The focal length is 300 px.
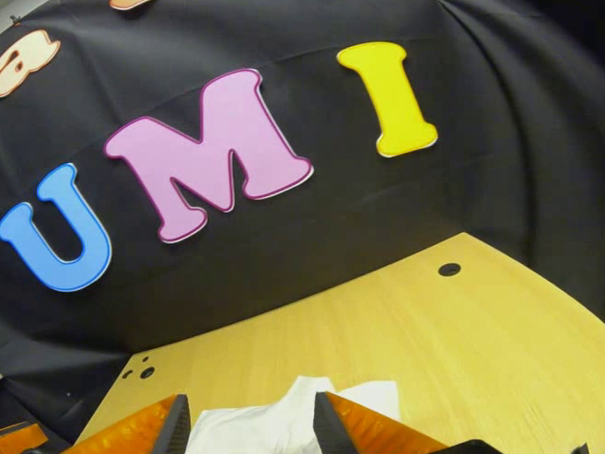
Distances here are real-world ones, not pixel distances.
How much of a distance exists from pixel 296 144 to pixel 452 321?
48.1 cm

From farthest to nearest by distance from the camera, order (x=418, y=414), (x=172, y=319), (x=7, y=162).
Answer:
1. (x=172, y=319)
2. (x=7, y=162)
3. (x=418, y=414)

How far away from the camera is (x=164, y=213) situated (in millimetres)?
577

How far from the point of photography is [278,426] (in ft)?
1.146

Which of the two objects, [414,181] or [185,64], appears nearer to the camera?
[185,64]

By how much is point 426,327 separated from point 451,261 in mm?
228

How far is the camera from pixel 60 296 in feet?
1.885

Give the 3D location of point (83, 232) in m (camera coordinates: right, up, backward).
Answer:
(-0.492, 0.005, -0.540)

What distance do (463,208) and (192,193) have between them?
2.202ft

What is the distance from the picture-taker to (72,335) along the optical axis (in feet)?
2.052

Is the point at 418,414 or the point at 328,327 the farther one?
the point at 328,327

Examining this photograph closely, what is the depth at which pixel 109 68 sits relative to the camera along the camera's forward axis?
0.441 m

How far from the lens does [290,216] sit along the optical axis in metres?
0.638

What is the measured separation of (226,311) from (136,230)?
1.078 ft

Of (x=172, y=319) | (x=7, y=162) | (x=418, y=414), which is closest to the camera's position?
(x=418, y=414)

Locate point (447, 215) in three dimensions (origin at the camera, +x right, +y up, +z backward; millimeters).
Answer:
(383, 48, -711)

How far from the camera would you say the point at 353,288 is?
0.724 m

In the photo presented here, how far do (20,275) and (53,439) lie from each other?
26.19 inches

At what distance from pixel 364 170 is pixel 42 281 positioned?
0.858 meters

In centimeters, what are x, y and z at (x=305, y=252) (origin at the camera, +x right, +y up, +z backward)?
(0.7, -6.7, -68.0)

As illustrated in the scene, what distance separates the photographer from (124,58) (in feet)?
1.460

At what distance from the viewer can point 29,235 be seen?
495 millimetres

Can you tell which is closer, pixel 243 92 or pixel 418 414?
pixel 418 414
